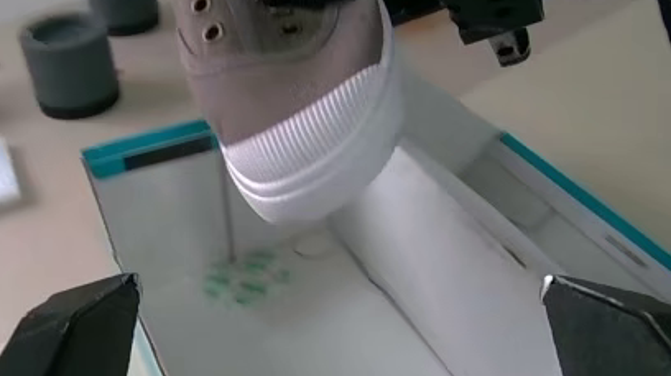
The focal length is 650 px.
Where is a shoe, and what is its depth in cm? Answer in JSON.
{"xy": [282, 51], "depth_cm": 21.8}
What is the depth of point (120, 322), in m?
0.093
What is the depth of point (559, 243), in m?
0.305
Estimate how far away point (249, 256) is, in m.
0.351
